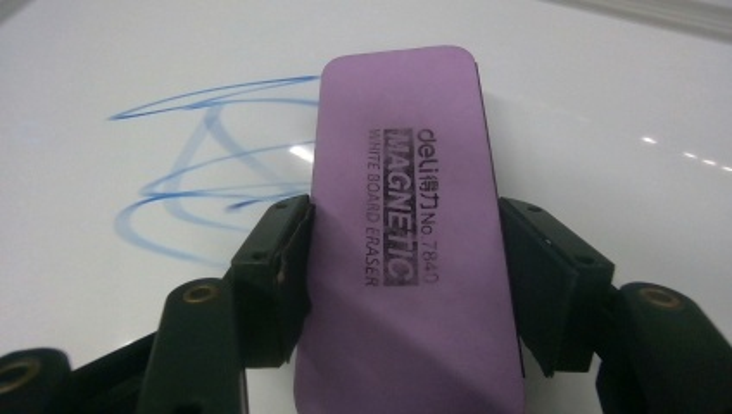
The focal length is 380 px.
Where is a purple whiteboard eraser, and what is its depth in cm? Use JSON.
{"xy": [408, 349], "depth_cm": 7.6}
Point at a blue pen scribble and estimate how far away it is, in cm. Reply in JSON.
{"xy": [163, 192], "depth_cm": 14.7}
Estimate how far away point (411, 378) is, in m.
0.074
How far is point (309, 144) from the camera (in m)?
0.147
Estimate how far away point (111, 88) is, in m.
0.177
